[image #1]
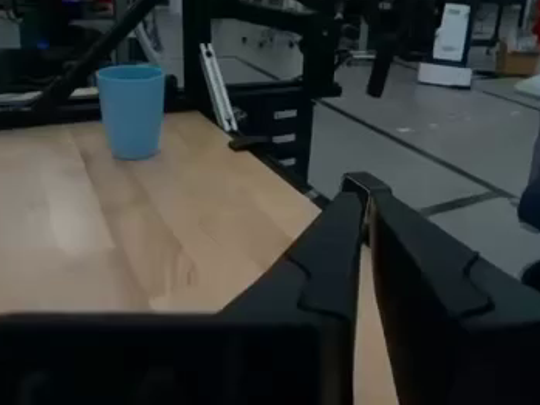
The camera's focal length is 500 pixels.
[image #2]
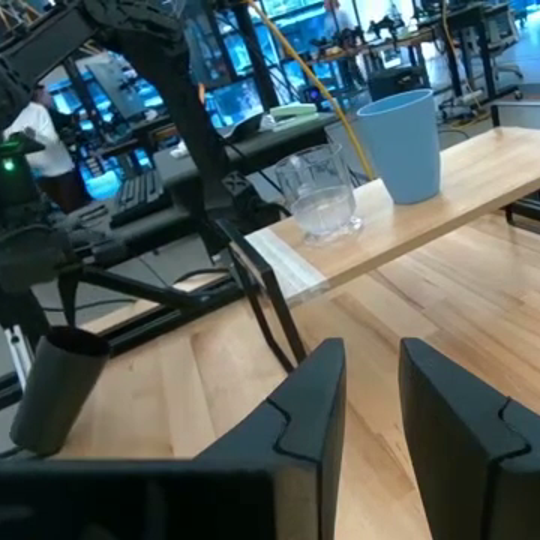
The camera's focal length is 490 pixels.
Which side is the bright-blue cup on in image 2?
Right.
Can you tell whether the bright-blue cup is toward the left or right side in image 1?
Left.
